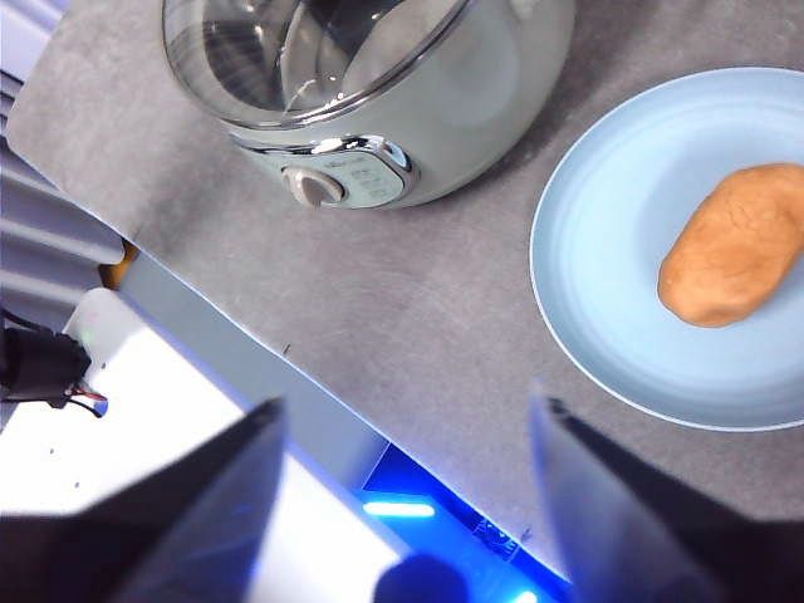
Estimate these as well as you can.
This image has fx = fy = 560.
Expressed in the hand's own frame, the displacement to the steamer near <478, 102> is 4 cm to the right, 6 cm up and 22 cm forward.
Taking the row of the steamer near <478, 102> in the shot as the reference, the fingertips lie below it.
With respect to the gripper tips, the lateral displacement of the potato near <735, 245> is 15 cm to the right.
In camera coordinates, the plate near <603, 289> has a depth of 34 cm.
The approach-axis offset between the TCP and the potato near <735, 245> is 14 cm.
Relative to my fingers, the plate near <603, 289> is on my right.
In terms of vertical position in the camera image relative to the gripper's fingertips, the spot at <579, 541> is further down.
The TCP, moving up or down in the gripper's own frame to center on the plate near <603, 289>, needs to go 5 cm down.
